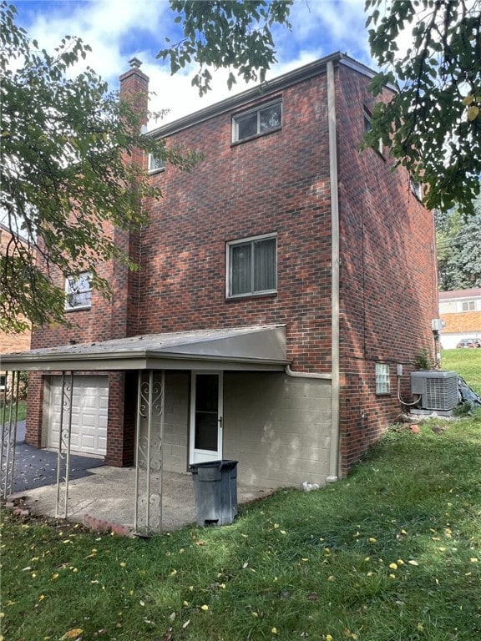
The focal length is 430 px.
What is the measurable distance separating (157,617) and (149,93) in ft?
29.0

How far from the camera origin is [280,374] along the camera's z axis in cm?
768

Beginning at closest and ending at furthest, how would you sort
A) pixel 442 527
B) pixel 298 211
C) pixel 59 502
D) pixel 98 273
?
pixel 442 527 → pixel 59 502 → pixel 298 211 → pixel 98 273

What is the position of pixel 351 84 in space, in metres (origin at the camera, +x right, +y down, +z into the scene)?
(2.14, -4.56, 8.37)

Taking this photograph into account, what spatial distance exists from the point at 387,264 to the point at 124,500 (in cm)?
694

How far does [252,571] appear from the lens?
4125 mm

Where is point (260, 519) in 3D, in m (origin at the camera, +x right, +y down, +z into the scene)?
(0.25, 2.54, 5.53)

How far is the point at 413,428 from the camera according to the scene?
860 centimetres

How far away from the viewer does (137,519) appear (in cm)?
547

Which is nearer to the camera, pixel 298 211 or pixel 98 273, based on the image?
pixel 298 211

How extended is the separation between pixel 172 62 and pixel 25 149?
2317 millimetres

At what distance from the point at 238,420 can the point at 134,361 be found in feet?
11.5

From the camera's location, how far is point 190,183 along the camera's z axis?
9.56m

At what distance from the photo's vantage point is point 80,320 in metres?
10.9

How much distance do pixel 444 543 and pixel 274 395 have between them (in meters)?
3.79

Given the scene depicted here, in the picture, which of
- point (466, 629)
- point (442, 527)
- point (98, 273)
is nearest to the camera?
point (466, 629)

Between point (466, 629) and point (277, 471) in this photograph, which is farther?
point (277, 471)

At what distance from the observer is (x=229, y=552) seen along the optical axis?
15.1ft

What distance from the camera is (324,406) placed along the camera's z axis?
7195 mm

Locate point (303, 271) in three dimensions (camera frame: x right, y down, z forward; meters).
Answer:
(1.12, -0.87, 7.68)

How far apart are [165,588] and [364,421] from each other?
4.87 metres

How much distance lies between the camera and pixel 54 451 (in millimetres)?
11328

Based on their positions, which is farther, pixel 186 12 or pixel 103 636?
pixel 186 12
